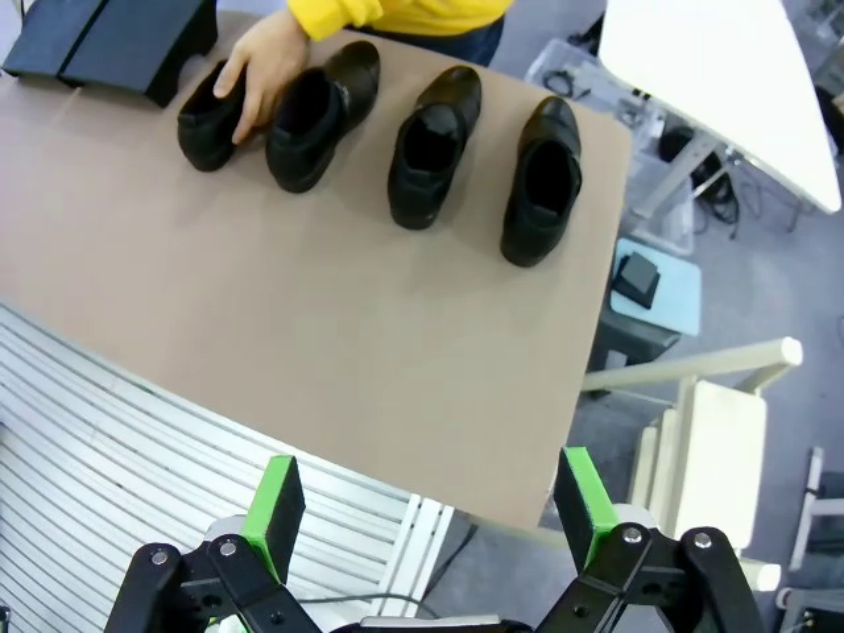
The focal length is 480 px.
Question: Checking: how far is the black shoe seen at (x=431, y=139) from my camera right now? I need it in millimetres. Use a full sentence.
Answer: The black shoe seen at (x=431, y=139) sits 535 millimetres from the camera.

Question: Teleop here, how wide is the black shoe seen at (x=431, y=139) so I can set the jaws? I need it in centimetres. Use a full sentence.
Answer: The real-world width of the black shoe seen at (x=431, y=139) is close to 7.5 centimetres.

